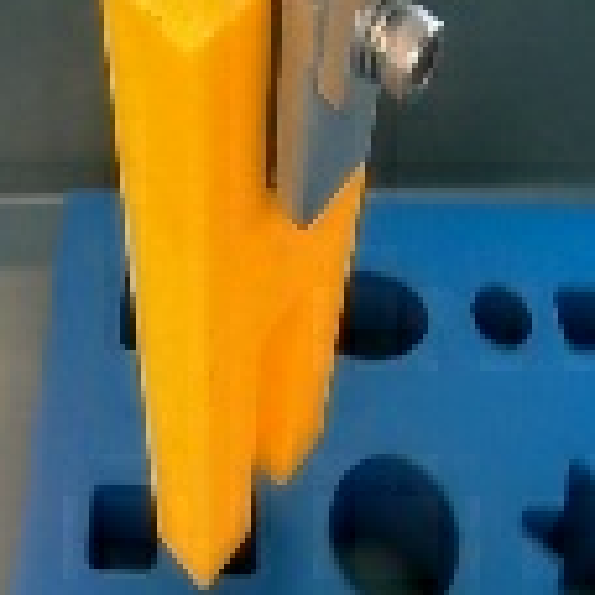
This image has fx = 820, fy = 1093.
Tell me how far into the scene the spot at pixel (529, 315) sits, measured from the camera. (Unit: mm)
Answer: Estimated at 318mm.
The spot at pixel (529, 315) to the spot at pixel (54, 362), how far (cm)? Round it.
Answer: About 18cm, straight-line.
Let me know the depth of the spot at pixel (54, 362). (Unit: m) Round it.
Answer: 0.29m from the camera.
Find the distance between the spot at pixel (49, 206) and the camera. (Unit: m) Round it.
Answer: It's roughly 0.38m from the lens.
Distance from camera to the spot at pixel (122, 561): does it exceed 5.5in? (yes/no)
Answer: yes
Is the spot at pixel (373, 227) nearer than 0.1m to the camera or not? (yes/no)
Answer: no
